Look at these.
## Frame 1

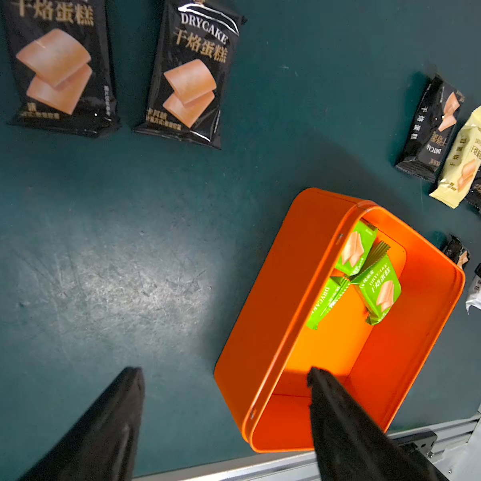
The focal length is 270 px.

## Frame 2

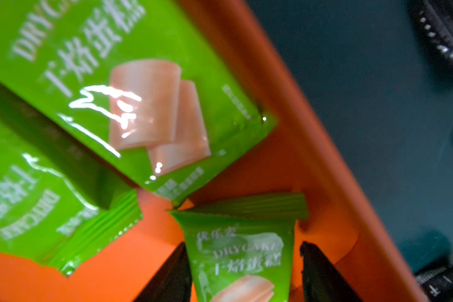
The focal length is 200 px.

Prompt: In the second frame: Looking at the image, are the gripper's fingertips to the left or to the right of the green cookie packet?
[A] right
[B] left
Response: A

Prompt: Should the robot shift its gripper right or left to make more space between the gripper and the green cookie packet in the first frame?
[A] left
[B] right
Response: A

